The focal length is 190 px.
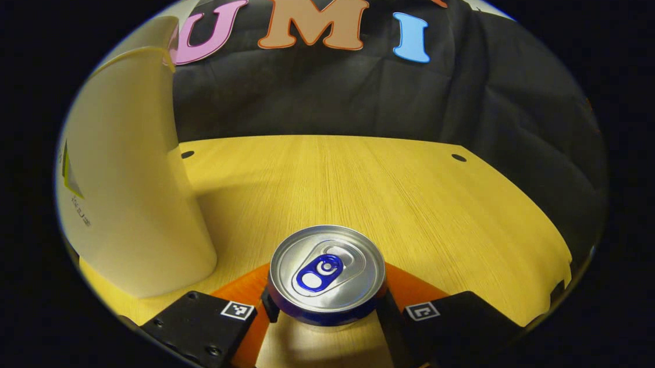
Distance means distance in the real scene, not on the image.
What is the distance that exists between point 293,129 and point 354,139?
21.8 centimetres

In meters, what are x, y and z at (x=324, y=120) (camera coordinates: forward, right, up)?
(0.597, -0.012, 0.247)

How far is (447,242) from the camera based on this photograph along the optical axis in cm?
20.3

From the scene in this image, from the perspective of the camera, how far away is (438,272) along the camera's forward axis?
0.535ft

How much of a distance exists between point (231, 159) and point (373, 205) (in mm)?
343

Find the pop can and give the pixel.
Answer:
(325, 275)

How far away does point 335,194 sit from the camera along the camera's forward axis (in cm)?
29.5

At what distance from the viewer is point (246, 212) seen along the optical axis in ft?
0.811

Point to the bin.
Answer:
(132,194)

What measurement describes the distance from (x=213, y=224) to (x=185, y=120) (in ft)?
1.744

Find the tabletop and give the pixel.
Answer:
(412,200)

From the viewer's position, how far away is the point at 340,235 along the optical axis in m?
0.101

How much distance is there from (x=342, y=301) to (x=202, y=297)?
7.6 centimetres

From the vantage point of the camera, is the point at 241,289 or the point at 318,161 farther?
the point at 318,161

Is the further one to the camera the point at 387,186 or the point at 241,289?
the point at 387,186

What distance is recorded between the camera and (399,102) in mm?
539

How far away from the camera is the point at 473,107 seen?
45.3 centimetres

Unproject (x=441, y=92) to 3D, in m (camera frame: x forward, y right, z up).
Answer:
(0.486, 0.407, 0.372)

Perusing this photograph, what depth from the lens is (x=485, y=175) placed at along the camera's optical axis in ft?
1.271

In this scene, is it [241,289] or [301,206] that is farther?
[301,206]
